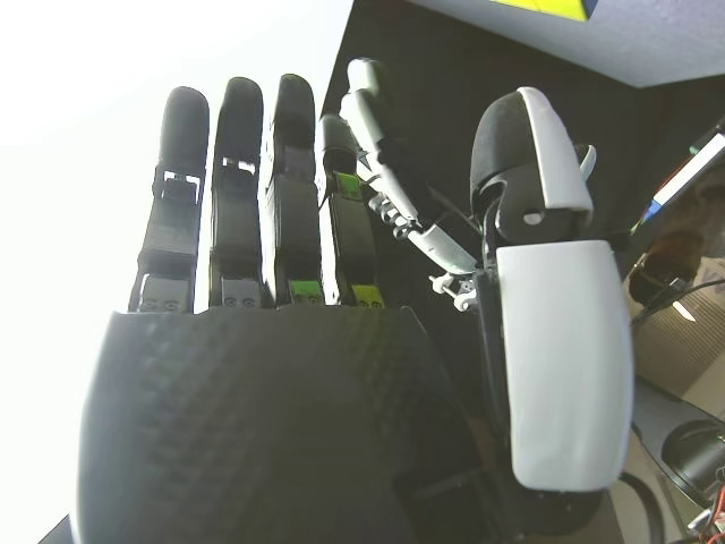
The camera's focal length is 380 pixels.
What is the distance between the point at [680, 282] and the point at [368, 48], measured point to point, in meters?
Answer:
1.418
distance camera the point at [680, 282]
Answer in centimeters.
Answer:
141.0
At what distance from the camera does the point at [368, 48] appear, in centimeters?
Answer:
77.2
